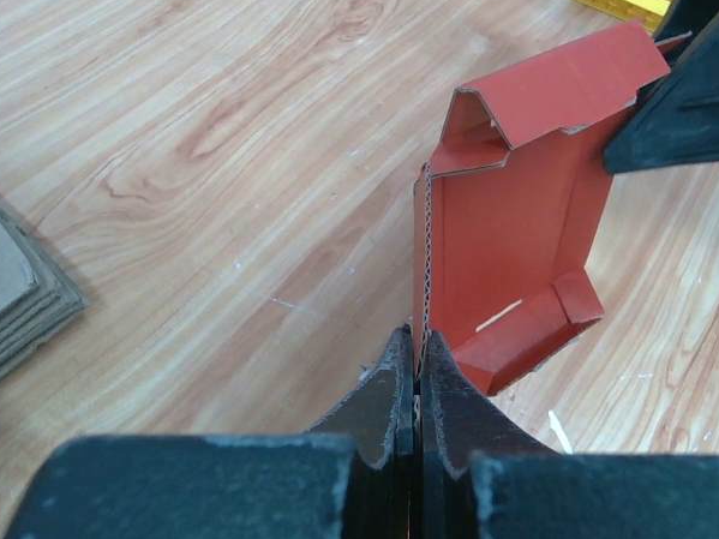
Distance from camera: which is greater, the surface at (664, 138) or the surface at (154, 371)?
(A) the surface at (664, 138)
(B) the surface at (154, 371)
(B)
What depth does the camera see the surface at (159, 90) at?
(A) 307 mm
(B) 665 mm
(A)
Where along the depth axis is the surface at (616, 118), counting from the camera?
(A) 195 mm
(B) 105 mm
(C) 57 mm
(A)
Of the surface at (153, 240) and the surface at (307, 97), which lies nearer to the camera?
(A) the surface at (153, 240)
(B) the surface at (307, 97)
(A)
